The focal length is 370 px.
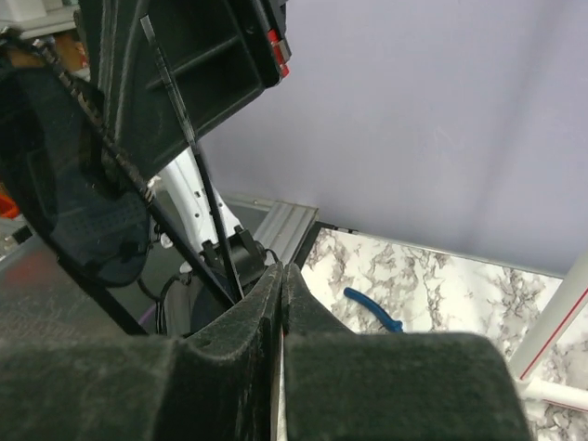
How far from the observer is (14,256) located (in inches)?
26.51

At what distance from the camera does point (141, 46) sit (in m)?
0.123

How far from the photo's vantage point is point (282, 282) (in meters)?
0.117

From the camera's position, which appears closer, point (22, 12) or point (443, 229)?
point (443, 229)

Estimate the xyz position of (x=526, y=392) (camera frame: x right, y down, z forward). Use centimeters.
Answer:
(27.9, 20.7, 42.8)

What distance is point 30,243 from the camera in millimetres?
701

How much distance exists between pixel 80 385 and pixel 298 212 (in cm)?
73.2

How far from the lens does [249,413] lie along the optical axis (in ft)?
0.196

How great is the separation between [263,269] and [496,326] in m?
0.357

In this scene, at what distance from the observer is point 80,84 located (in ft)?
0.350

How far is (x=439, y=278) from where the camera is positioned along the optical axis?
61.1 cm

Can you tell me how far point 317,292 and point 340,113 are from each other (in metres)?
0.304

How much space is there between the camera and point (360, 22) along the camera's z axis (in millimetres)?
527

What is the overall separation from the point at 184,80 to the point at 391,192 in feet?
1.916

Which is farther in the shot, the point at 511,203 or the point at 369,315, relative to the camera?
the point at 511,203

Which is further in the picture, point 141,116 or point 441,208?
point 441,208

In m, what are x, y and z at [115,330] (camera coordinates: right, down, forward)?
(-0.265, 0.165, 0.539)

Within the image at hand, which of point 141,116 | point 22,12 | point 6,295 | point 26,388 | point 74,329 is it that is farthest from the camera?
point 22,12

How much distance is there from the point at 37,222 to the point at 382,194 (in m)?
0.648

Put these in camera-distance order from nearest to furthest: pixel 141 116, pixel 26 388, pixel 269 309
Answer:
pixel 26 388, pixel 269 309, pixel 141 116

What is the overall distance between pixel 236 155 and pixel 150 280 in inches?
11.82

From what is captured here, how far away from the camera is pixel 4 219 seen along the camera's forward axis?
733mm

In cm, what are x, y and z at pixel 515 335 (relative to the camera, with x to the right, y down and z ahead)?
(32.2, 16.8, 52.0)
